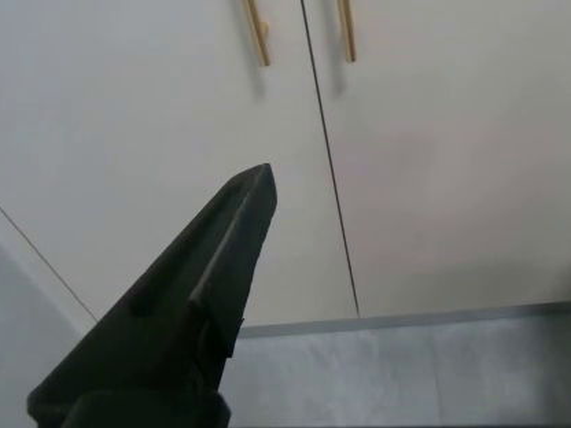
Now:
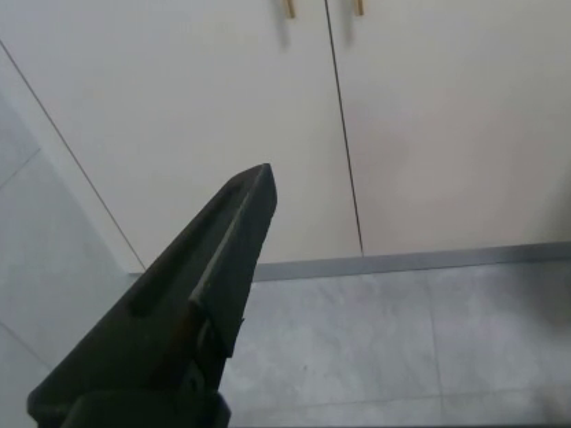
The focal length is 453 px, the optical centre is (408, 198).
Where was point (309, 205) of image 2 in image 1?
[296, 266]
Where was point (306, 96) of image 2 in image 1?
[288, 152]
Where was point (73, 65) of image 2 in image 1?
out of view
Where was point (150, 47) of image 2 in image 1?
[91, 99]
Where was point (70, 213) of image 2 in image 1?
[12, 282]
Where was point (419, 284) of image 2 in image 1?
[422, 342]
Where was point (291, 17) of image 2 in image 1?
[266, 64]
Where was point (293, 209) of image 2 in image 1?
[276, 271]
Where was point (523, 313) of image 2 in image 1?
[541, 378]
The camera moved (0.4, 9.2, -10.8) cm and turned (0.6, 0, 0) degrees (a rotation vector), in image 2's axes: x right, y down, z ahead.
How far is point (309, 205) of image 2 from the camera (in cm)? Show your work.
Match in image 1: (296, 266)
Lens distortion: small
Corrected for the turn = (296, 266) rotated by (-0.6, 0, 0) degrees = (296, 271)
Shift in y = 271 - 205 = 66 px
Pixels from centre = 271 - 198 = 73 px
Depth = (focal length * move down - pixels from centre * move ahead) / shift = (453 * 9.2 - 73 * (-10.8)) / 66 = (4167.6 - (-788.4)) / 66 = 4956 / 66 = 75.1 cm
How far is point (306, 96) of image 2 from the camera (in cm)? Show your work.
Match in image 1: (288, 152)
Lens distortion: small
Corrected for the turn = (288, 152) rotated by (-0.6, 0, 0) degrees = (288, 157)
Shift in y = 157 - 96 = 61 px
Pixels from centre = 157 - 198 = -41 px
Depth = (focal length * move down - pixels from centre * move ahead) / shift = (453 * 9.2 - (-41) * (-10.8)) / 61 = (4167.6 - 442.8) / 61 = 3724.8 / 61 = 61.1 cm
